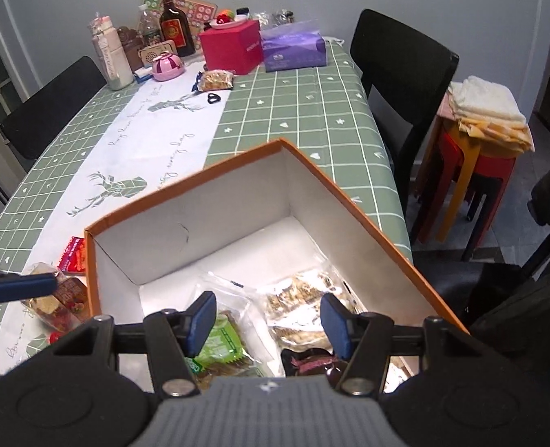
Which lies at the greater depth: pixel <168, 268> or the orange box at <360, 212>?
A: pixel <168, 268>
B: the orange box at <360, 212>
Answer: A
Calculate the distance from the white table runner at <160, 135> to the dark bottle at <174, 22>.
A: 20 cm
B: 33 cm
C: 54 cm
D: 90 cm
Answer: C
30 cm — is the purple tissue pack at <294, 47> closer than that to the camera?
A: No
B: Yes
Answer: A
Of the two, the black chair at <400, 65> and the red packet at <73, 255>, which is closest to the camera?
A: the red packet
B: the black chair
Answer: A
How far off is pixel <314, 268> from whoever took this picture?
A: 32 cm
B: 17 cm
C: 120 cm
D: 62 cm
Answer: A
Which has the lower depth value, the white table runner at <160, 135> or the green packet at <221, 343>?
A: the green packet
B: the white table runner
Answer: A
